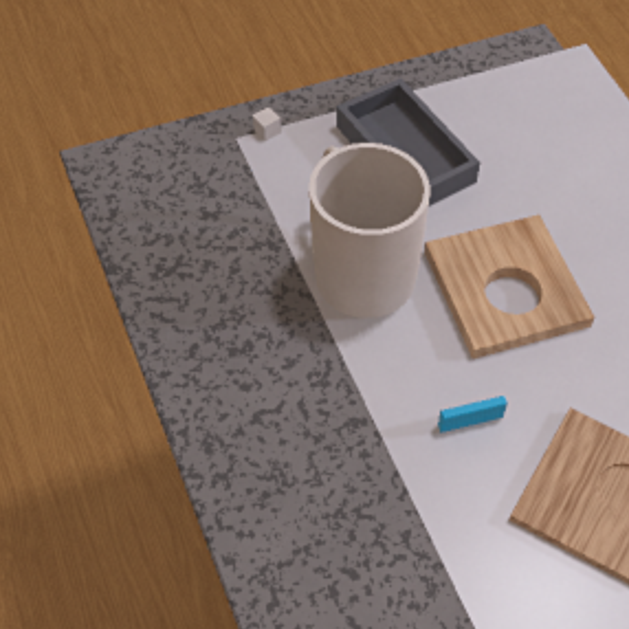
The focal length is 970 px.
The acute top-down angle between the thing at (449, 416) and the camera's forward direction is 77 deg.
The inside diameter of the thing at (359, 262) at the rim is 0.08 m.
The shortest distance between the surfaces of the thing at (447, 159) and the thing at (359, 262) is 0.04 m.
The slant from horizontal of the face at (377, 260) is 89 deg.
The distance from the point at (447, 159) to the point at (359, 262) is 0.21 m.
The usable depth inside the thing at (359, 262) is 0.11 m.
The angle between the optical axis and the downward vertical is 35 deg.
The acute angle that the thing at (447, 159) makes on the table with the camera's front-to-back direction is 31 deg.
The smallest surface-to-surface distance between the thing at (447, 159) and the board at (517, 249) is 0.04 m.
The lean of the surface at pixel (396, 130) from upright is 90 deg.
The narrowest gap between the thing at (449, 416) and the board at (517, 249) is 0.05 m.
